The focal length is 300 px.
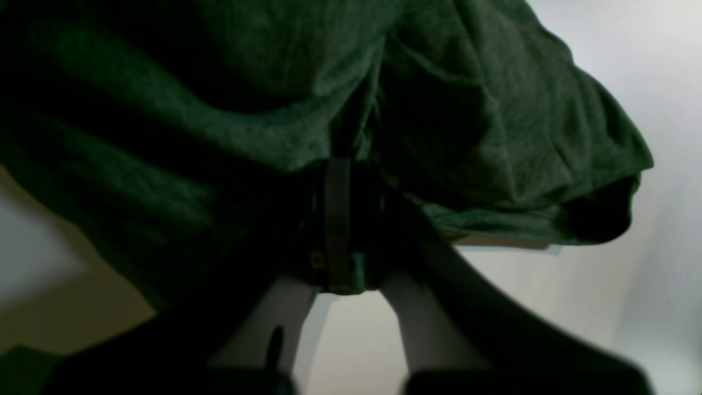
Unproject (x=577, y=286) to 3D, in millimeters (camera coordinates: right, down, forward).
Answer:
(150, 59, 199)

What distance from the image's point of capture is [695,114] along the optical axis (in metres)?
0.228

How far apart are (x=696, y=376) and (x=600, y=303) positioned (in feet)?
0.941

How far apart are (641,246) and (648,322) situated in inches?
3.41

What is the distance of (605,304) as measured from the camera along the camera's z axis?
220mm

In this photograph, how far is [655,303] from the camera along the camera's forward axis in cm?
25.6

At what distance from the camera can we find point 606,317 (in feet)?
0.736

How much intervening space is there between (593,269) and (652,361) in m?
0.176

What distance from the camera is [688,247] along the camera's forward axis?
26.5 centimetres

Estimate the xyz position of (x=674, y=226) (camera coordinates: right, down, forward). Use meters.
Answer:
(0.270, 0.024, 0.246)

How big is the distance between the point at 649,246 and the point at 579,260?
3.81 inches

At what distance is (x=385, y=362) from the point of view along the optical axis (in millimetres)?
145

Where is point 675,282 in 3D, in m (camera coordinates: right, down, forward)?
(0.293, 0.076, 0.267)

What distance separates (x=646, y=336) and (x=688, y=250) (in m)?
0.086

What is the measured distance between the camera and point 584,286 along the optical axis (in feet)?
0.666

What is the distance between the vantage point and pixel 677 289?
0.270 m

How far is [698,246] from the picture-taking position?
0.274 meters
